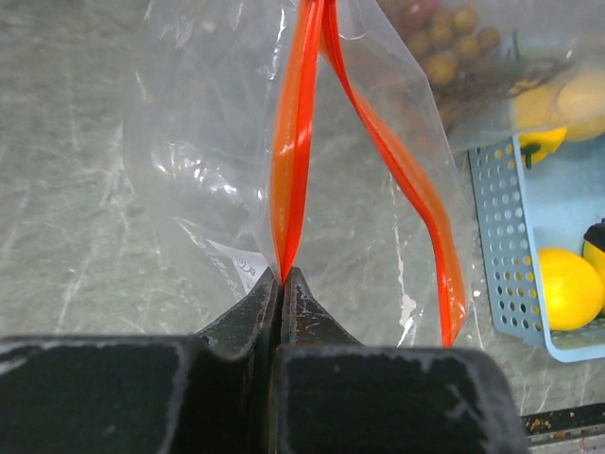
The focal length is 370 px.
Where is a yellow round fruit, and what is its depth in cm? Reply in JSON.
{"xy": [572, 286], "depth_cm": 32.9}
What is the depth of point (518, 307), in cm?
34.9
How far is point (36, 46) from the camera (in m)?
0.35
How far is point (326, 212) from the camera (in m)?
0.38
